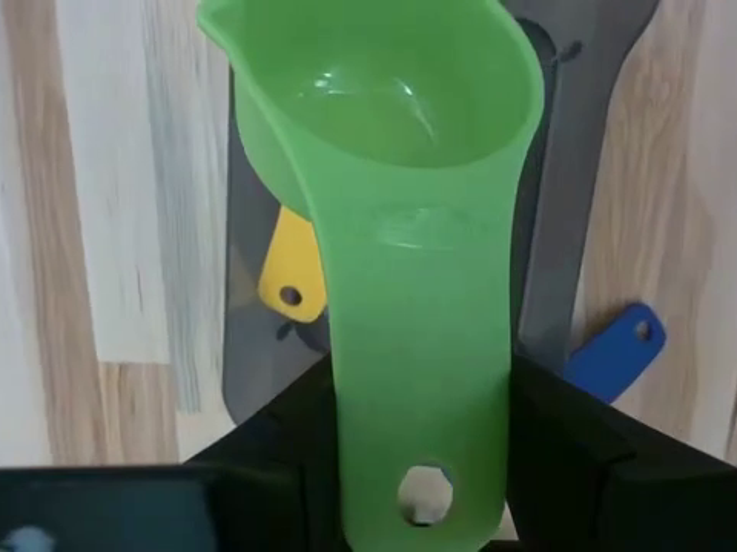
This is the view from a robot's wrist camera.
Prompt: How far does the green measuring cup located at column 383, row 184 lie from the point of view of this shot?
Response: 9.0 centimeters.

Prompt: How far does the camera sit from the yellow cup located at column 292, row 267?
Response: 20.5 centimeters.

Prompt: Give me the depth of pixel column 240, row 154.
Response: 25.4 centimeters.

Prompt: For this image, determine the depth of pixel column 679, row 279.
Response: 25.2 centimeters.

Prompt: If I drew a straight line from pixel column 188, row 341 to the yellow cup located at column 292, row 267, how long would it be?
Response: 10.9 centimeters.

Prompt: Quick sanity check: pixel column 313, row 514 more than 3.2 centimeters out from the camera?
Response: Yep.

